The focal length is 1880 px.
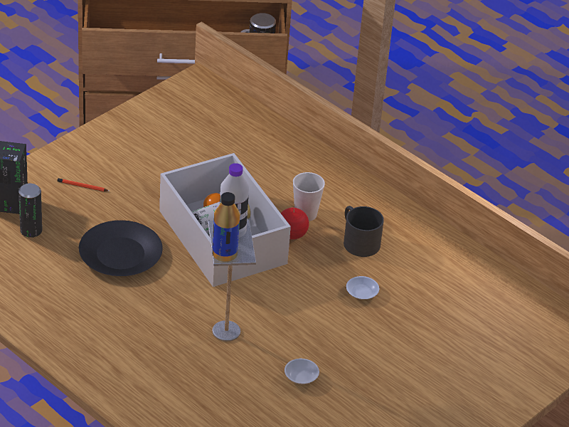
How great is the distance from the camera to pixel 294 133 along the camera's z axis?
4.913 metres

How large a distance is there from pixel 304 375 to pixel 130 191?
0.753 meters

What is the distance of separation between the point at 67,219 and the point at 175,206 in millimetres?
278

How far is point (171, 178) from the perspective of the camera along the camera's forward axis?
4586 millimetres

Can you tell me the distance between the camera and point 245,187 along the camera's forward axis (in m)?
4.088

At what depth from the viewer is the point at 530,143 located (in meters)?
6.267

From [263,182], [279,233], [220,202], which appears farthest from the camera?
[263,182]

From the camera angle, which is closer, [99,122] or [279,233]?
[279,233]

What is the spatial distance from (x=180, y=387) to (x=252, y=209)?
59.9 cm

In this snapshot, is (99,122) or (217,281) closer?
(217,281)

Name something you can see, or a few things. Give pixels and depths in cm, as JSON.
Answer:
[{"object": "bowl", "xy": [362, 287], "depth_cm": 447.6}, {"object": "mug", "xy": [363, 230], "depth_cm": 451.1}]

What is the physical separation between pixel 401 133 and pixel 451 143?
0.554 feet

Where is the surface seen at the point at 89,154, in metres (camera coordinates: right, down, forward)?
(-0.496, -0.151, 4.797)

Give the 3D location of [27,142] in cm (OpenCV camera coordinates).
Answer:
(-83.5, -23.0, 610.5)

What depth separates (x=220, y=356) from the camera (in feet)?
14.036

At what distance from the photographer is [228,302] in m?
4.271

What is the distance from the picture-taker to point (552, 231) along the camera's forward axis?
5.933 m

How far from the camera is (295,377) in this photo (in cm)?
423.8
